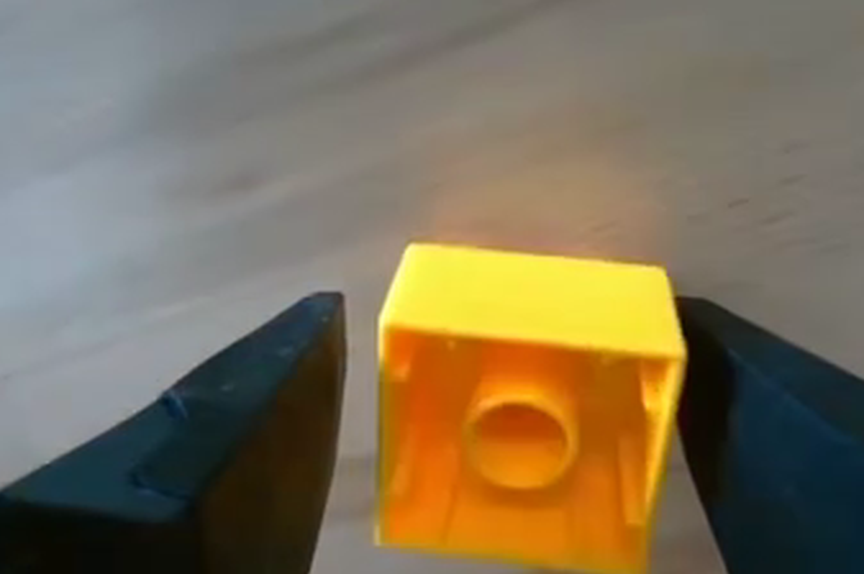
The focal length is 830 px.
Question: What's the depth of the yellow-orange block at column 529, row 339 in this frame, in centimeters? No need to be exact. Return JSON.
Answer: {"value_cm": 9}

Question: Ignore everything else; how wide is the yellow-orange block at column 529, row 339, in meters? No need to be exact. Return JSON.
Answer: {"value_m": 0.03}

